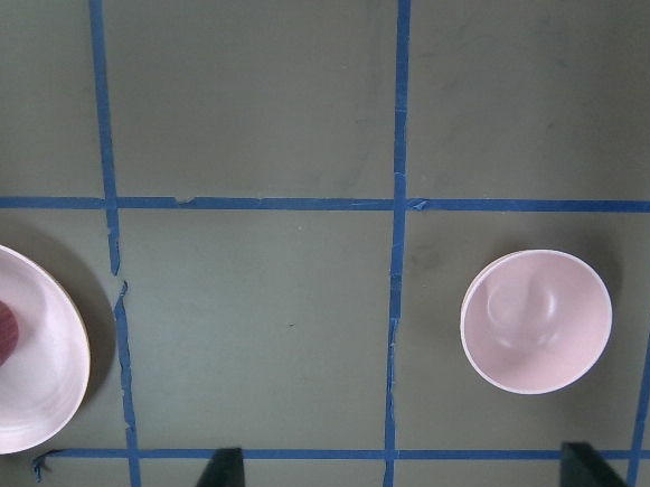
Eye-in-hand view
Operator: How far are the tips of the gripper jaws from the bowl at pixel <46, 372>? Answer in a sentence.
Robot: It measures 16.6 inches.
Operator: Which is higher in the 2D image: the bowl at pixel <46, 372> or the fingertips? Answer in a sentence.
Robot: The bowl at pixel <46, 372> is higher in the 2D image.
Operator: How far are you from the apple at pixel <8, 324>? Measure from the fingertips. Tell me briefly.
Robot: Around 16.1 inches, I'd say.
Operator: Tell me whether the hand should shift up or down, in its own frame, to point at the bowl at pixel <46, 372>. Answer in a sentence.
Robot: The gripper should go down.
